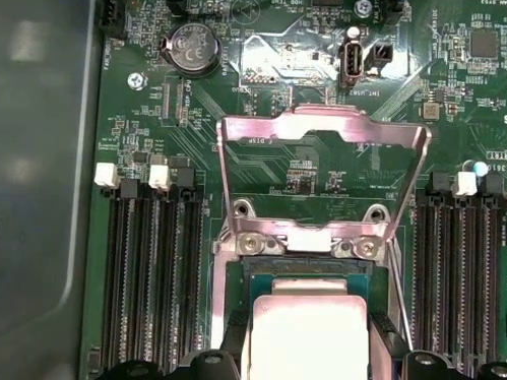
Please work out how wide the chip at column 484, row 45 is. 11mm
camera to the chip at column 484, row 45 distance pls 171mm
